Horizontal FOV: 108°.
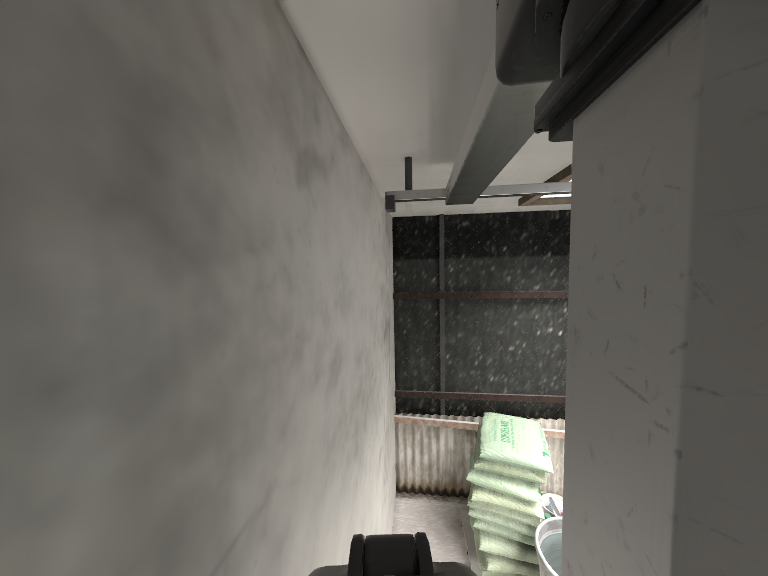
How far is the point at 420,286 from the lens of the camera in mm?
2518

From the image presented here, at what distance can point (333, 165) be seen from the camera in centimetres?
79.8

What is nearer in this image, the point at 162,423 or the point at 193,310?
the point at 162,423

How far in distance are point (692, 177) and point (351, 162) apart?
3.372ft

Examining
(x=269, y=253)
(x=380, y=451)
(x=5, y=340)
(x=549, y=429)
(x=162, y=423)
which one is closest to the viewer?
(x=5, y=340)

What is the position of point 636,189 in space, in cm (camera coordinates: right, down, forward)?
(12.2, -4.7, 13.5)

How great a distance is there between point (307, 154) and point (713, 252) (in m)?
0.65

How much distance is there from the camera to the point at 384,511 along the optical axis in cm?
181.9

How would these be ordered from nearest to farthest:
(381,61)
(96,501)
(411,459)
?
(96,501)
(381,61)
(411,459)

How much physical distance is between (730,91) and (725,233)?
0.163 ft

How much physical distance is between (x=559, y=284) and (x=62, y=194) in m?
2.89

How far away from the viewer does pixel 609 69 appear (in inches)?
5.83

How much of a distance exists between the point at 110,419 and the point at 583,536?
1.141 feet

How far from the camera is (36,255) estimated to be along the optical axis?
175 mm

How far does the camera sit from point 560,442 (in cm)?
245.0

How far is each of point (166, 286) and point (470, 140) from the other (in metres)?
0.63

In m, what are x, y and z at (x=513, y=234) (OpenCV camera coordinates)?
(1.147, -0.474, 2.476)

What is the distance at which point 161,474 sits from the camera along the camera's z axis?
0.26 meters

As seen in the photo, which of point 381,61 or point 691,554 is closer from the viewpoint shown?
point 691,554

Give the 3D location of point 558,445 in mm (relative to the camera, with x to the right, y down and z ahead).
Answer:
(1533, 1383, 2455)

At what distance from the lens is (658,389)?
0.12 m

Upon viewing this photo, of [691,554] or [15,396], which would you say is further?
[15,396]

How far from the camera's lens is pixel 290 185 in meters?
0.53
